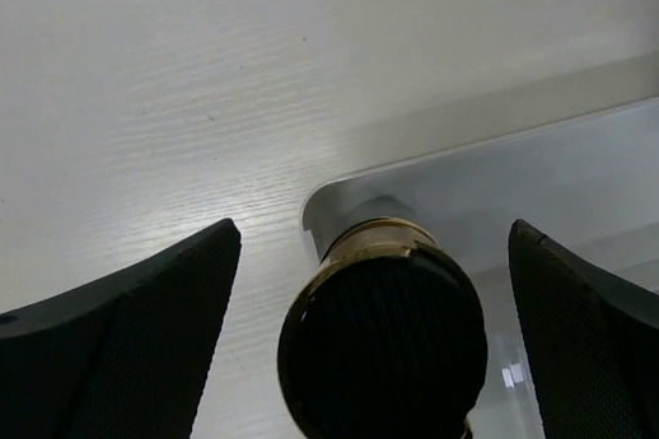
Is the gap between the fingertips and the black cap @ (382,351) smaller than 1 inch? no
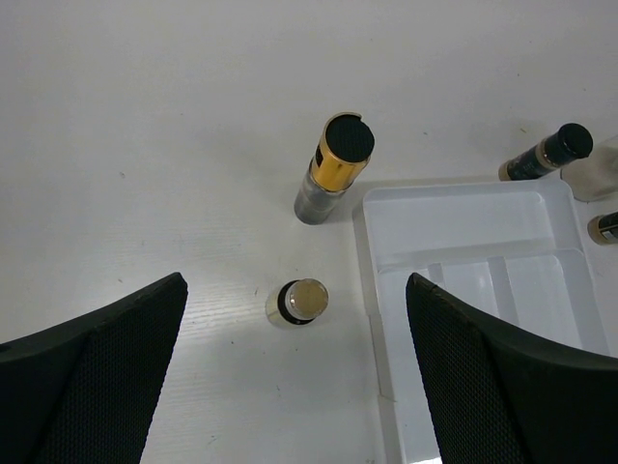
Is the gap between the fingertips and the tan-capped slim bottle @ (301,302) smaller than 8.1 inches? yes
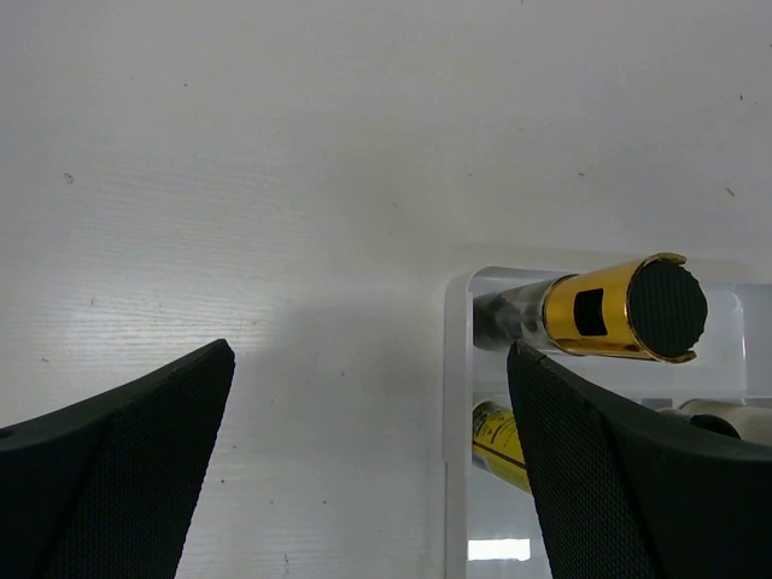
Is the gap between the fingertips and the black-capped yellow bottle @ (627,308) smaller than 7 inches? yes
